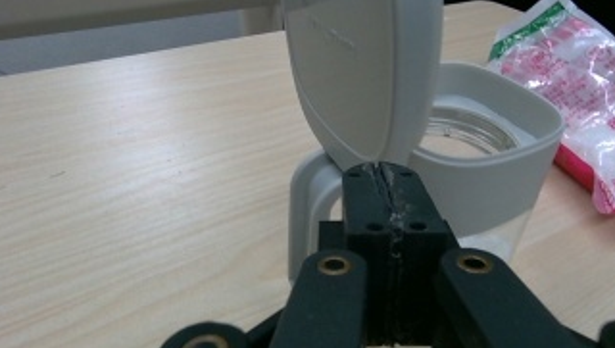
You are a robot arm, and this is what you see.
(1) Find the depth of pixel (564,256).
Solution: 233 mm
(2) What's the camera depth reading for pixel (271,25)?
Solution: 1849 mm
(3) In this image, which is closer: pixel (120,91) or pixel (564,273)?
Solution: Pixel (564,273)
(4) Between pixel (485,170) and pixel (85,147), which is further from where the shot was taken?
Solution: Pixel (85,147)
(5) What's the distance between pixel (564,256) and pixel (485,170)?
Solution: 141 mm
